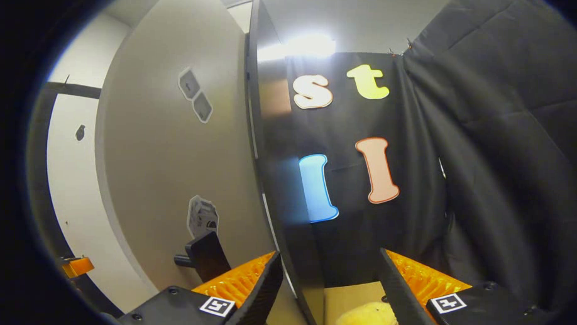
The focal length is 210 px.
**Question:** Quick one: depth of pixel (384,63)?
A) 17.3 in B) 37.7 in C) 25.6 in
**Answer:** B

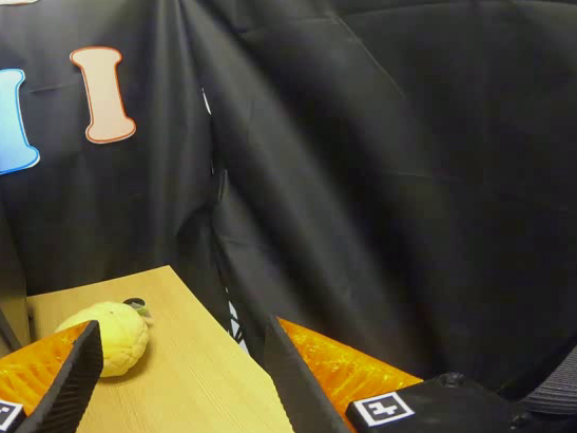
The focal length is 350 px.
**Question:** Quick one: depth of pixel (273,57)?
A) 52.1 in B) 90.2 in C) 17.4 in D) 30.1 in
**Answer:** D

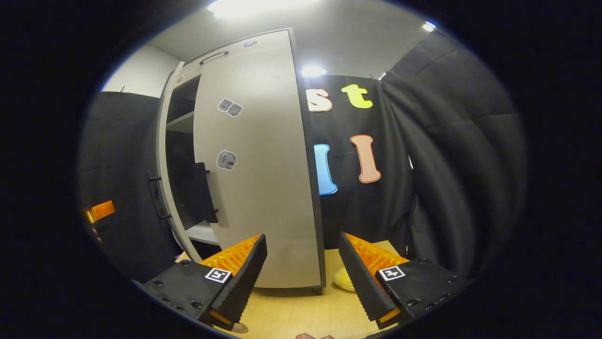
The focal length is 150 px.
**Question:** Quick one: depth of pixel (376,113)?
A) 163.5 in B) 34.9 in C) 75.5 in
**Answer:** B

